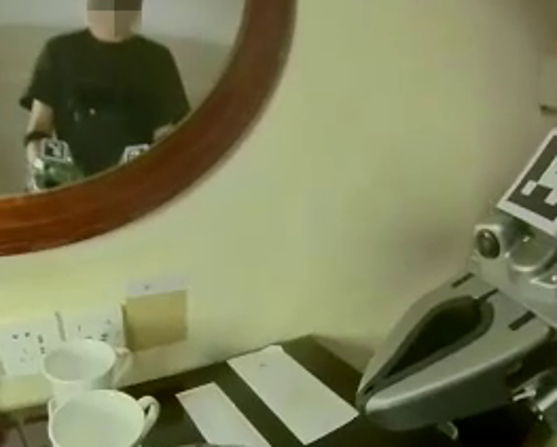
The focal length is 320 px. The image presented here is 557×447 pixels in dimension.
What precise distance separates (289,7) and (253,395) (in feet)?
2.046

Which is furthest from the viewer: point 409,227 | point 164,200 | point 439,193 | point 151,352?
point 439,193

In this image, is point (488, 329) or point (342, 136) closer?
point (488, 329)

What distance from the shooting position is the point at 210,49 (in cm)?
42.8

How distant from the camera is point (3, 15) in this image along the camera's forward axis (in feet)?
0.838

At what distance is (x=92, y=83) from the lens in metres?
0.336

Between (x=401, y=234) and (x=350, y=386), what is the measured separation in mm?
451

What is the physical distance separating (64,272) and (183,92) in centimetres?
29.0

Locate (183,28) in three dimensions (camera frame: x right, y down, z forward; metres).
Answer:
(-0.114, -0.268, 0.400)

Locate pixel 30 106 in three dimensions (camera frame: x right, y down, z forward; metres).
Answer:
(-0.271, -0.148, 0.294)

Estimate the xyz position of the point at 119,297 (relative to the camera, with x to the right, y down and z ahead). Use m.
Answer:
(-0.225, 0.103, 0.409)

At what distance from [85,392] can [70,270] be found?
186 millimetres

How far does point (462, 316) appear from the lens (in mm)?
187

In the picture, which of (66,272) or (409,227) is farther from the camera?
(409,227)

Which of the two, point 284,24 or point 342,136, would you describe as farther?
point 342,136

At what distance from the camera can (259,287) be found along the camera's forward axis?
1.877 feet

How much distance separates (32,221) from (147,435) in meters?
0.316

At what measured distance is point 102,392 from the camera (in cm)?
24.3

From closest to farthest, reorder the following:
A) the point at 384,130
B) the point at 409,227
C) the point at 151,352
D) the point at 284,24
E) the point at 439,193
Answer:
the point at 151,352 < the point at 284,24 < the point at 384,130 < the point at 409,227 < the point at 439,193

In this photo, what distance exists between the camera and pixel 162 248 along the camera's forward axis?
441mm

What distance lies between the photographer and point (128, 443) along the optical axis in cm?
19.8

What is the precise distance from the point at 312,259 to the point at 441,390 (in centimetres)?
50.1

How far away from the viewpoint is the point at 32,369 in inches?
12.91
